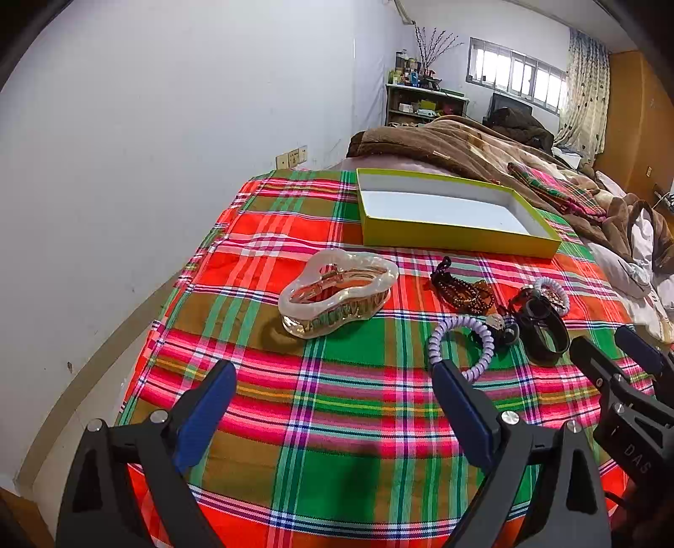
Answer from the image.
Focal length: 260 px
plaid cloth (x, y): column 337, row 421
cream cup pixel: no cream cup in view
the point at column 224, row 281 depth estimate (m): 0.224
the point at column 477, row 144 depth estimate (m): 0.723
